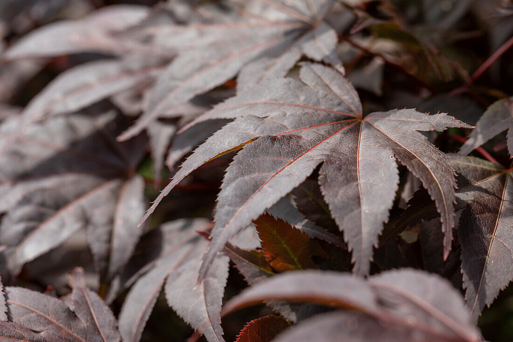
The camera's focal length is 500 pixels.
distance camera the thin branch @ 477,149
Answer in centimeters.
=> About 15.6 cm.
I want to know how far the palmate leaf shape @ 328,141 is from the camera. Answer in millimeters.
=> About 138 mm.
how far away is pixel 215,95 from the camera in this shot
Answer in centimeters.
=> About 20.2 cm.
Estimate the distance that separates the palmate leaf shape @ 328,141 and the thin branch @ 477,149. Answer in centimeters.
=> About 5.2 cm.
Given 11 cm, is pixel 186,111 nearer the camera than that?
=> No.
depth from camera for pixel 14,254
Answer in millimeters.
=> About 181 mm.
